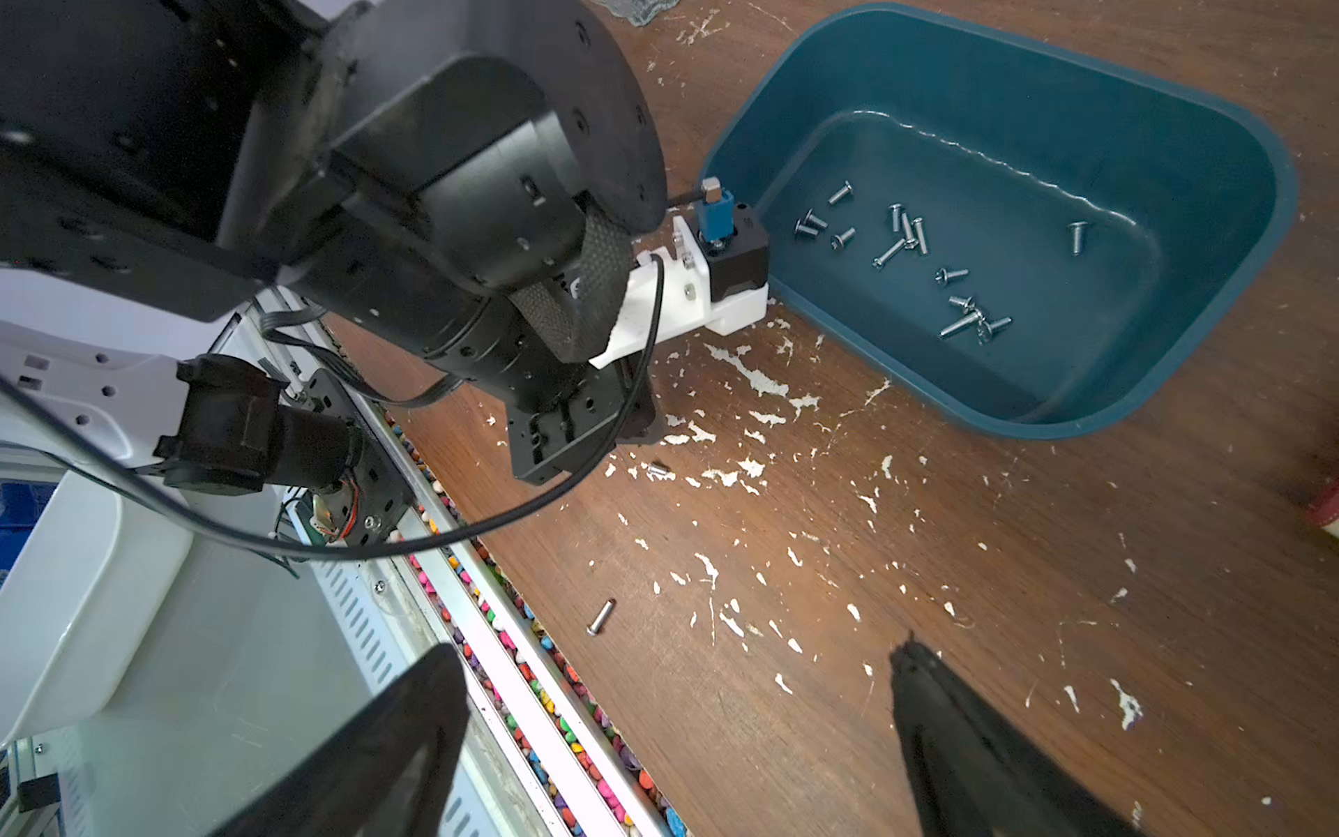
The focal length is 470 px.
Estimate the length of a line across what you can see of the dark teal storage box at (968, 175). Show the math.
Actual size ≈ 24.5 cm
Endpoints: (788, 51), (1203, 336)
Size in pixels = √((1203 - 788)² + (336 - 51)²) = 503 px
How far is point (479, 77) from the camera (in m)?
0.095
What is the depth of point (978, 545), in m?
0.248
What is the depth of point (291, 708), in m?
0.390
